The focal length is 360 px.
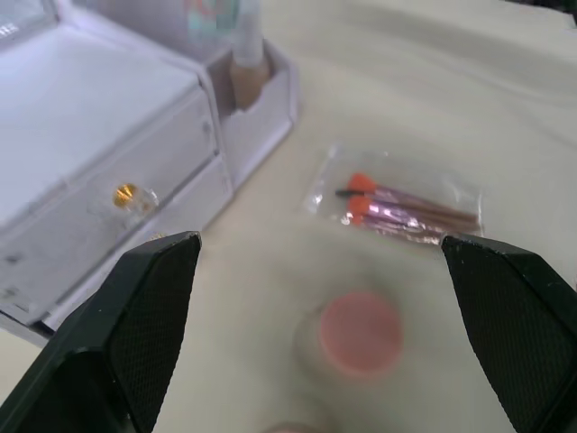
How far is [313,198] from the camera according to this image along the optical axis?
316 millimetres

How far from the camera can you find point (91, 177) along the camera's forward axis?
0.17m

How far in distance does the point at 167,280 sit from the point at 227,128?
21.2cm

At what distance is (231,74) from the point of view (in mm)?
288

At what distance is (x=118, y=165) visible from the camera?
7.13 inches

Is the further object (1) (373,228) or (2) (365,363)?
(1) (373,228)

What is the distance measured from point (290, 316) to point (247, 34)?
0.21 metres

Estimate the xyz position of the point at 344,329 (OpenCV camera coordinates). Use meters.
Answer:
(0.036, 0.074, 0.226)

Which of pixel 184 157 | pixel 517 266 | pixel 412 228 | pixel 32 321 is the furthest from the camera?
pixel 412 228

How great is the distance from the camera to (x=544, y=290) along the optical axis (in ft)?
0.21

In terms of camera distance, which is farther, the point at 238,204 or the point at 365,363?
the point at 238,204

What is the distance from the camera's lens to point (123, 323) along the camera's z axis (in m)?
0.06

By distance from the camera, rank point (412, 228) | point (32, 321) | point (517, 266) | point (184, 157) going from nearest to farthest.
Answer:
point (517, 266) < point (32, 321) < point (184, 157) < point (412, 228)

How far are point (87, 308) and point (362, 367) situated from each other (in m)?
0.18

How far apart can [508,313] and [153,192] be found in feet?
0.62

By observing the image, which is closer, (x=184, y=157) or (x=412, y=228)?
(x=184, y=157)

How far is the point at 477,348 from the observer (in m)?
0.08

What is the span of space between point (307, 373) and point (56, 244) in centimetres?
16.0

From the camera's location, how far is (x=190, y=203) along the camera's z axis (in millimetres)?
246

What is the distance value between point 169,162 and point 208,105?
0.146ft

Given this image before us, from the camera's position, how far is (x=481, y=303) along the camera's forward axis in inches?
3.20

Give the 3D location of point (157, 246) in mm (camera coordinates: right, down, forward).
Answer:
(-29, 8, 79)

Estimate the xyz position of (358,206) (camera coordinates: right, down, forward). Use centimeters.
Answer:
(5.9, -0.6, 29.9)
